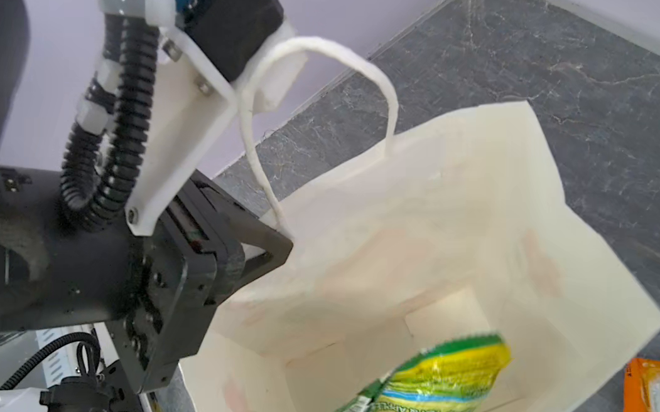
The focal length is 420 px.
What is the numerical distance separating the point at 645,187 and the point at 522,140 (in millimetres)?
324

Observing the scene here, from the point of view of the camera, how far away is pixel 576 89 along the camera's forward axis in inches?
22.45

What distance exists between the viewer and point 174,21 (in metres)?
0.132

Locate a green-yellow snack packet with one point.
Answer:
(413, 405)

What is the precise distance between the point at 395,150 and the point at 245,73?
11.1 cm

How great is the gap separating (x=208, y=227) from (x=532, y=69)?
0.559 meters

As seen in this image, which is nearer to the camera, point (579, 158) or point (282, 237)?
point (282, 237)

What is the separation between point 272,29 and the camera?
150mm

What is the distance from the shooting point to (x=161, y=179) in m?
0.146

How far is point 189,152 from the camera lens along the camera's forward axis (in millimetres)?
148

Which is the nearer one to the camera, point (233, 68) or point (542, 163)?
point (233, 68)

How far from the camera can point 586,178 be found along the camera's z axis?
506mm

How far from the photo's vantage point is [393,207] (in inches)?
10.32

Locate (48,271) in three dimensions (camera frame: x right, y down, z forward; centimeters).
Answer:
(-9.5, 2.0, 13.0)

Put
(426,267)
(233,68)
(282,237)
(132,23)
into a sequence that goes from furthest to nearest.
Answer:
(426,267) > (282,237) > (233,68) > (132,23)

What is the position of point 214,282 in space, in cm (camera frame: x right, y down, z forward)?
(-4.3, 2.7, 15.1)

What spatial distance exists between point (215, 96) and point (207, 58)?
0.046ft

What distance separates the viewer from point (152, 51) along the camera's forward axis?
12.0cm
